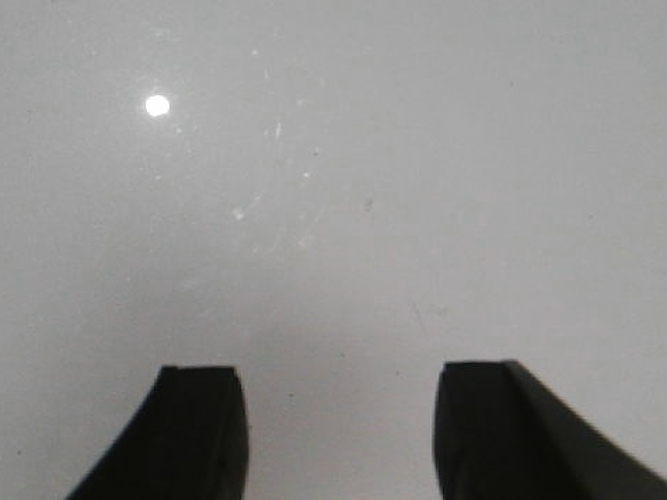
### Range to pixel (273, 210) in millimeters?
330 millimeters

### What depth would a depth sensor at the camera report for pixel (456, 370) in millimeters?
107 millimeters

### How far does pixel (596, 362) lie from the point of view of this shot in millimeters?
316 millimeters

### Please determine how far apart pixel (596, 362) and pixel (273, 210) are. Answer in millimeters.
163 millimeters

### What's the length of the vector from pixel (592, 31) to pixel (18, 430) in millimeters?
349 millimeters

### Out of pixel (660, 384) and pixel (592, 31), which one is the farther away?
pixel (592, 31)

